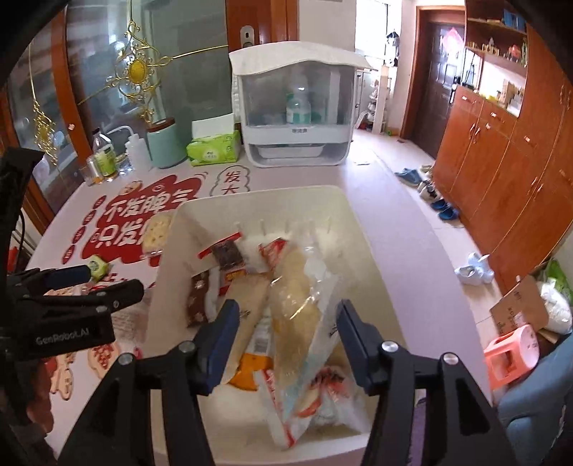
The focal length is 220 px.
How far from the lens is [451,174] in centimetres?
143.9

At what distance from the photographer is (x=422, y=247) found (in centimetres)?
34.3

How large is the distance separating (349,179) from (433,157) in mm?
2598

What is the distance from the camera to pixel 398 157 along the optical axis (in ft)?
6.883

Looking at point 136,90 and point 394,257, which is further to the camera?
point 136,90

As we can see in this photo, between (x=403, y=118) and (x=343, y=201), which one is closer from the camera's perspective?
(x=343, y=201)

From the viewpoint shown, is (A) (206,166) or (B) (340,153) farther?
(A) (206,166)

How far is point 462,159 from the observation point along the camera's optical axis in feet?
4.141

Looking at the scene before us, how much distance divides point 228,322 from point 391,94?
327.8 cm

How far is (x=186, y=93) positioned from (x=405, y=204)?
26.52 inches

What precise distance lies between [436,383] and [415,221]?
39.9cm

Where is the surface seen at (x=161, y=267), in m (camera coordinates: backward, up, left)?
(-0.220, -0.024, 0.144)

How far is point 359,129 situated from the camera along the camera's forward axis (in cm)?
265.2

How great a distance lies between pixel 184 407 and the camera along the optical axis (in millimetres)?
49

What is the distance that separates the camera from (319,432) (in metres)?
0.158

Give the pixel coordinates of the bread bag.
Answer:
(297,308)

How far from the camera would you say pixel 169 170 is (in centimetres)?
53.7

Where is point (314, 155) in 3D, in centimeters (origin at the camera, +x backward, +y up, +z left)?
(-49.3, 22.1, -6.7)
